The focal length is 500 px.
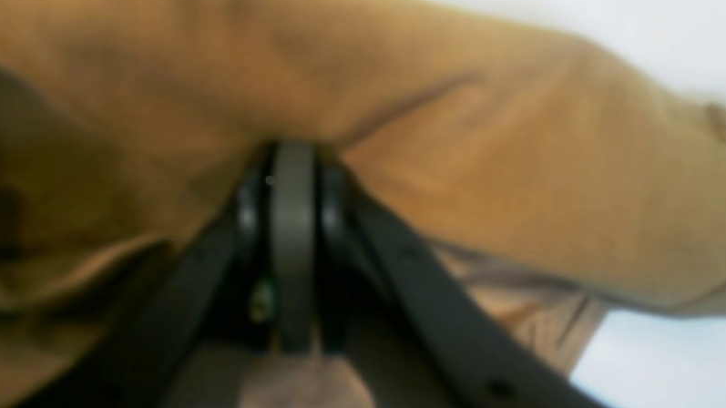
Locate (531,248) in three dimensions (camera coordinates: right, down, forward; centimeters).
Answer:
(3.9, 1.1, 12.3)

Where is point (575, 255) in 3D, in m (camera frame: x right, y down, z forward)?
(0.050, 0.012, 0.125)

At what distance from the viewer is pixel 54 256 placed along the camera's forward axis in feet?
0.370

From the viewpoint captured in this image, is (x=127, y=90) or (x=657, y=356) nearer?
(x=127, y=90)

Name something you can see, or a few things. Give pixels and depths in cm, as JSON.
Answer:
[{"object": "T-shirt", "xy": [449, 111], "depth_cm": 12.0}]

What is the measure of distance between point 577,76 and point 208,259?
3.73 inches

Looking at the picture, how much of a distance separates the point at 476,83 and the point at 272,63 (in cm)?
4.7

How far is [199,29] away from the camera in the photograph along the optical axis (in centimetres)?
10.4

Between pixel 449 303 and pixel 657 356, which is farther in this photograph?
pixel 657 356

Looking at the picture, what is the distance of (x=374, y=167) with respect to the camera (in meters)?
0.121

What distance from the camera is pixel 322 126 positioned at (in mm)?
116

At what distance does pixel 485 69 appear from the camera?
118mm

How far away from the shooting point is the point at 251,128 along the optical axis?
115 mm

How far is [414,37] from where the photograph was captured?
113 millimetres

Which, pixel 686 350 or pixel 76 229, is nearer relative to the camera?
pixel 76 229

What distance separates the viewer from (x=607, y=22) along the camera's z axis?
0.140 metres

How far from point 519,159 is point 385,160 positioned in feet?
0.102

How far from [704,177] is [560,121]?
3.9 centimetres
